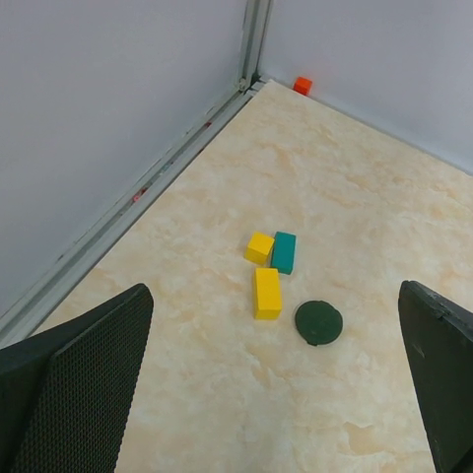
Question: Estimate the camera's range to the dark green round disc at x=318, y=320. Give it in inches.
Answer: 18.3 inches

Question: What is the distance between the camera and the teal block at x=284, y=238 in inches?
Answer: 20.2 inches

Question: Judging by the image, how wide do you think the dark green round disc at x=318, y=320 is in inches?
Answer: 2.0 inches

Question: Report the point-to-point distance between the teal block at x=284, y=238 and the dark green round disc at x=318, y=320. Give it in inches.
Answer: 4.2 inches

